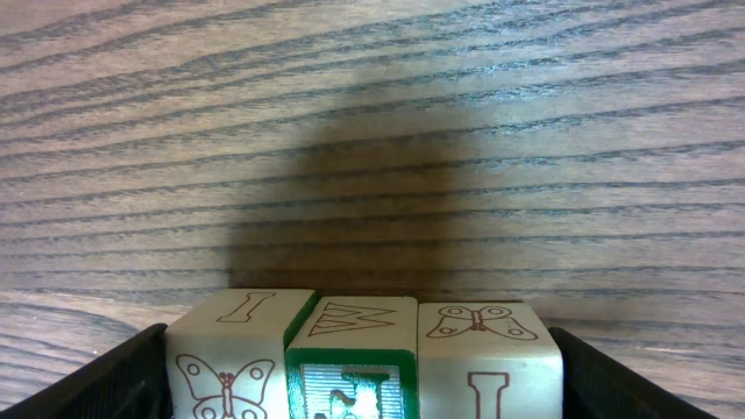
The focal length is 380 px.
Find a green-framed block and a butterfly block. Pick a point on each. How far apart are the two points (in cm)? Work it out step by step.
Green-framed block: at (350, 356), depth: about 7.4 cm
Butterfly block: at (490, 355), depth: about 7.2 cm
Gap across the image: about 2.7 cm
Depth gap = 7.4 - 7.2 = 0.2 cm
Straight-line distance = sqrt(gap across the image^2 + depth gap^2) = sqrt(2.7^2 + 0.2^2) = 2.7 cm
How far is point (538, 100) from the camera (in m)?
0.098
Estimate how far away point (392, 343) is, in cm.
7.6
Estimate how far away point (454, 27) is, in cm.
9.9
